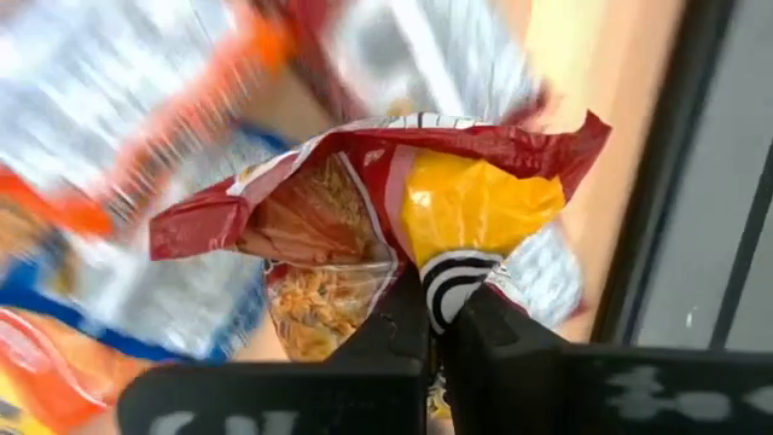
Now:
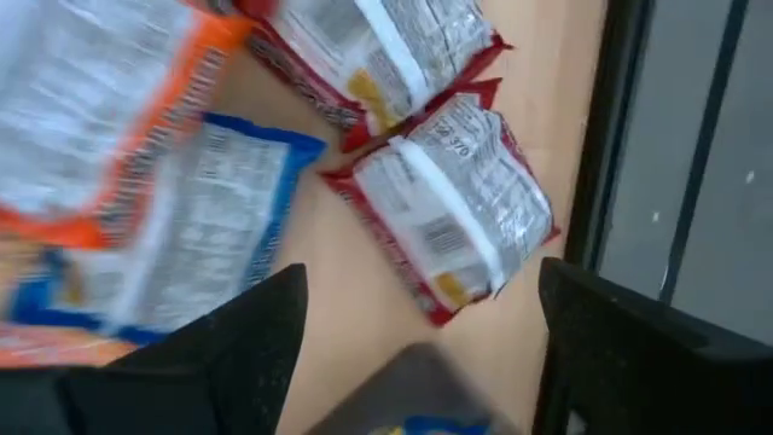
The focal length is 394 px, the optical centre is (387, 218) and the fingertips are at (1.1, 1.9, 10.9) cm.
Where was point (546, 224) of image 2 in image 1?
[575, 295]
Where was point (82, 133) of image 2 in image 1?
[111, 113]
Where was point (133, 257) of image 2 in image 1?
[128, 256]
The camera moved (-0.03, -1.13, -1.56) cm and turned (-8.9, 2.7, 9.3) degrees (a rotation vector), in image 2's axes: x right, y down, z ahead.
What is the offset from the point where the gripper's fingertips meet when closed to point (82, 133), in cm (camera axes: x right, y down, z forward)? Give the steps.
Same point in image 1: (111, 113)
Lens distortion: small
Corrected for the turn = (111, 113) rotated by (8.9, -2.7, -9.3) degrees = (48, 92)
Disparity in y = 92 - 133 = -41 px
Pixels from centre = 92 - 218 = -126 px
Depth = (focal length · move down - pixels from centre · move ahead) / disparity = (394 · (-1.13) - (-126) · (-1.56)) / (-41) = (-445.22 - 196.56) / (-41) = -641.78 / (-41) = 15.7 cm
Right of the camera = (x - centre x) · depth / focal length = (82 - 387) · 15.7 / 394 = -12.2 cm
Down from the camera = (y - centre y) · depth / focal length = (133 - 218) · 15.7 / 394 = -3.4 cm
From the fingertips = (right, down, depth) - fingertips = (-12.2, -3.4, 15.7) - (1.1, 1.9, 10.9) = (-13.3, -5.3, 4.8) cm
Between the fingers? no
